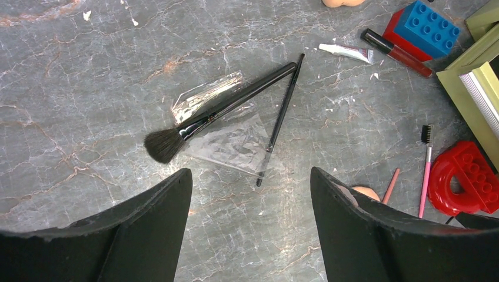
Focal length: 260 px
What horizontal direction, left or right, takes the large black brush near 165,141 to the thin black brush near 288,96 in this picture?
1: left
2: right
2
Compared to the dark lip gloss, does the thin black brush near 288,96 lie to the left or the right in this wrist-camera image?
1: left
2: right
1
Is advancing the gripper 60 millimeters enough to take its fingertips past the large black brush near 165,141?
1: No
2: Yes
1
